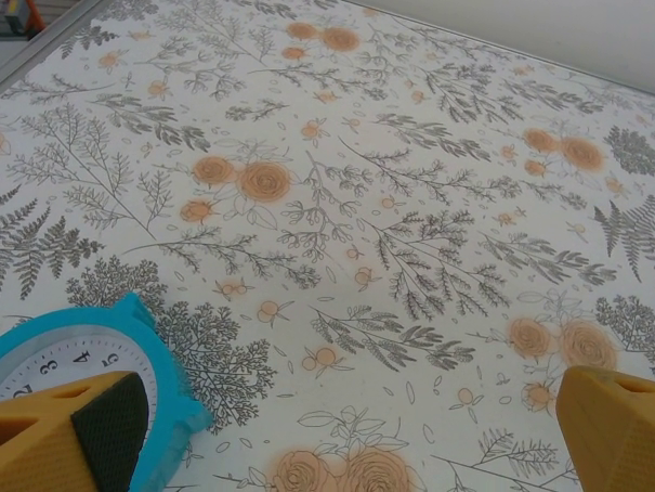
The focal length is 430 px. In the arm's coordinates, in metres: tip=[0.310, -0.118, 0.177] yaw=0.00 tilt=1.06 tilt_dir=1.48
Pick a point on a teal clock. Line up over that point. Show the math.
Teal clock: pixel (81, 362)
Where the gripper would land: (301, 473)
Error right in the picture ≈ -0.120 m
Error up in the picture ≈ 0.046 m
Picture right, in the arm's axes = (cos(yaw), sin(yaw)) = (cos(0.00), sin(0.00)) = (1.000, 0.000)
Picture up, in the arm's axes = (-sin(yaw), cos(yaw)) = (0.000, 1.000)
Move = error right * picture right + error up * picture up = -0.120 * (1.000, 0.000) + 0.046 * (0.000, 1.000) = (-0.120, 0.046) m
Goal = tip + move = (0.310, -0.118) + (-0.120, 0.046) = (0.190, -0.072) m
Distance to move = sqrt((-0.120)^2 + 0.046^2) = 0.129 m
Lined up before moving (within 0.02 m)? 0.129 >= 0.02, so no
